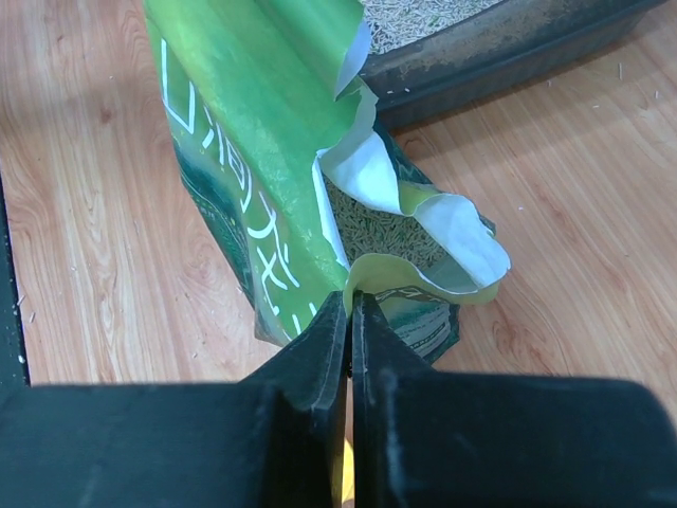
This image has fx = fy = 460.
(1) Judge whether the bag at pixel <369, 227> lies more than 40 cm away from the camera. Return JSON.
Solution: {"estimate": false}
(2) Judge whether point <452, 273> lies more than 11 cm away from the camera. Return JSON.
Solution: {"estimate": true}
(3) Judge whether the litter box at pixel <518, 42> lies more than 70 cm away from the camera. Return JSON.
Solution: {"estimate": false}
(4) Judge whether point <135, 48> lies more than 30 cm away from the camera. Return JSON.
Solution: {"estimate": true}
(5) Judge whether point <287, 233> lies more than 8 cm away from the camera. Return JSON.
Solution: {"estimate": true}
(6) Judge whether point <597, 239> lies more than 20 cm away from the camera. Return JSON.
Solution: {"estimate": true}
